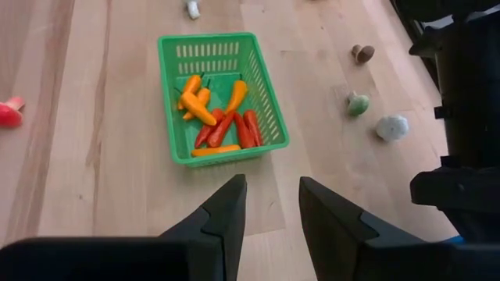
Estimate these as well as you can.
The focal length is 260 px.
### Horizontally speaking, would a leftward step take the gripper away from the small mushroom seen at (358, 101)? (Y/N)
Y

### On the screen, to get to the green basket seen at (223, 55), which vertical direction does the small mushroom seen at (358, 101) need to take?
Up

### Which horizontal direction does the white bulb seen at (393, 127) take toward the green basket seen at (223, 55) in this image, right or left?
Left

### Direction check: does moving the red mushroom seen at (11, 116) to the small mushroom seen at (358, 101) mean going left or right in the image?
Right

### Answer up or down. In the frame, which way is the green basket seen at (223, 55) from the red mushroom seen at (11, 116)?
Up

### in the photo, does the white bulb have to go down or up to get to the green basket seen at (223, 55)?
Up

